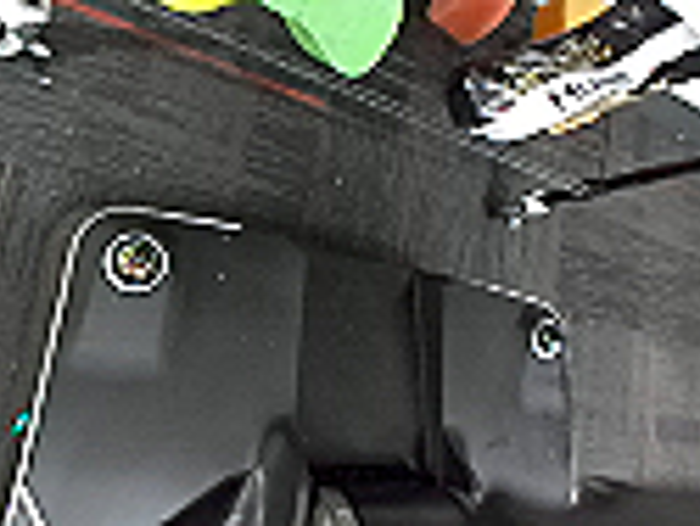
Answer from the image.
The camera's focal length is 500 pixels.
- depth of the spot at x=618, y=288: 125.3 cm.
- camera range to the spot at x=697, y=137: 144.3 cm.
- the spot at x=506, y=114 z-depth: 70.7 cm.
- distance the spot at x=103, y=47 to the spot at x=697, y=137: 150.5 cm.
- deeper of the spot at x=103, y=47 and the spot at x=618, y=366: The spot at x=618, y=366.
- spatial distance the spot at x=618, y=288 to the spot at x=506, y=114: 74.9 cm.
